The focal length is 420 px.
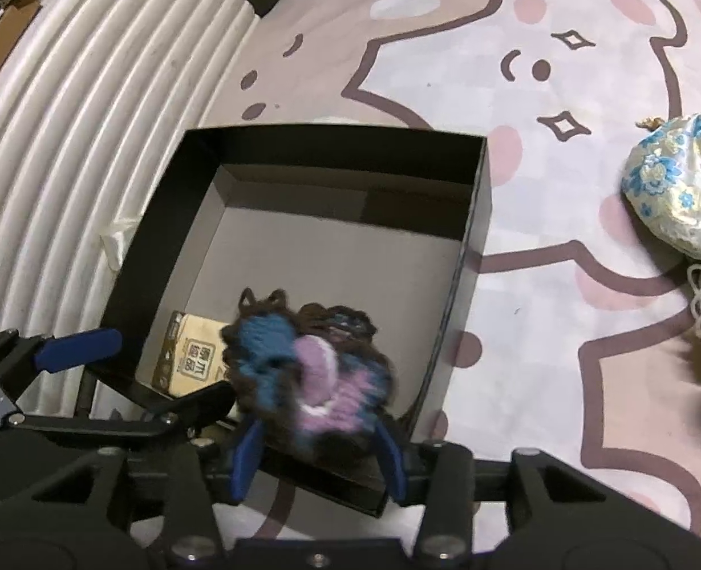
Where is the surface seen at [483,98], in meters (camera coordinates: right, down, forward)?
(0.098, -0.137, 0.283)

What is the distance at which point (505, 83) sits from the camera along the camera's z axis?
0.923ft

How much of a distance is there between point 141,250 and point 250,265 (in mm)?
74

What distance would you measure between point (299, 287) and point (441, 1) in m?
0.296

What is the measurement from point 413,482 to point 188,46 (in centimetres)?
40.7

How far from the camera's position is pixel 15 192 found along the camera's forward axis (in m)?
0.221

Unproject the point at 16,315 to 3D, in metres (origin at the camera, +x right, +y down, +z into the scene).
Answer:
(-0.235, 0.016, 0.235)

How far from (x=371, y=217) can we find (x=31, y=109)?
0.824ft

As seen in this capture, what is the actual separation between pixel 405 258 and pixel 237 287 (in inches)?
4.46

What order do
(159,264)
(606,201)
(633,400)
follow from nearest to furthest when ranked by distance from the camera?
(633,400)
(606,201)
(159,264)

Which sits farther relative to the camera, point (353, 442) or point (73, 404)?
point (73, 404)

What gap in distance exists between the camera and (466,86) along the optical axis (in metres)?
0.291

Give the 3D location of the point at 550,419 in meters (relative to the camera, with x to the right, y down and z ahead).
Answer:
(0.109, 0.070, 0.205)

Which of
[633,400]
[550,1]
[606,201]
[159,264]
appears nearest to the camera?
[633,400]

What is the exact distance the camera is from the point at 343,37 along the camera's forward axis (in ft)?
1.147

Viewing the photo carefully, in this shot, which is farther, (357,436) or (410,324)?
(410,324)

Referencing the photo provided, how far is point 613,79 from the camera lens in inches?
10.04

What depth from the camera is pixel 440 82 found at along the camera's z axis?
29.9 centimetres

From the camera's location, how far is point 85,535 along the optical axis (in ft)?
0.156

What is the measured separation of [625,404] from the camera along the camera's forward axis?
19.4 centimetres

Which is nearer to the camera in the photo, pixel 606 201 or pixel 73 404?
pixel 606 201

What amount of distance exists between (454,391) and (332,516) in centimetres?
10.5

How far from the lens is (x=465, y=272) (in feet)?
0.636
